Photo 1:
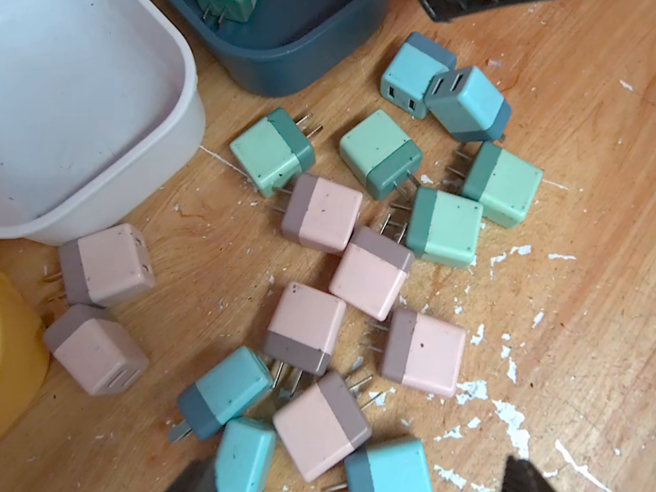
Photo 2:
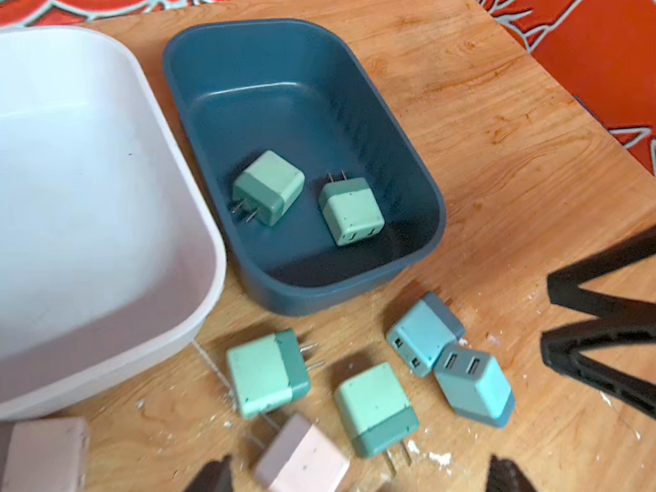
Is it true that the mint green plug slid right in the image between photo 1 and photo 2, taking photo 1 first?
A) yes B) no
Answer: B) no
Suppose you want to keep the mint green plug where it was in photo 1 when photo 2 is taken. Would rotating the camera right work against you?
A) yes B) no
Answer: A) yes
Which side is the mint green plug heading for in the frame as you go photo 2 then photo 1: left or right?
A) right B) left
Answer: A) right
